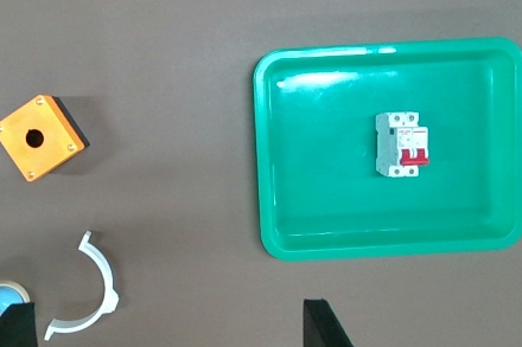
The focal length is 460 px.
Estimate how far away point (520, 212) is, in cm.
57.0
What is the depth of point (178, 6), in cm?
58.2
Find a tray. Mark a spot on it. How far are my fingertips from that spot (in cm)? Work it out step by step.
Where the fingertips would meet: pixel (169, 309), depth: about 16.4 cm
Tray: pixel (328, 205), depth: about 59.8 cm
Ahead = object depth - fingertip depth = 59.8 - 16.4 = 43.4 cm
Right of the fingertips: about 17.8 cm
Down from the fingertips: about 2.2 cm
Total distance = sqrt(ahead^2 + right^2 + down^2) = sqrt(43.4^2 + 17.8^2 + 2.2^2) = 47.0 cm
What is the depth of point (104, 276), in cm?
59.2
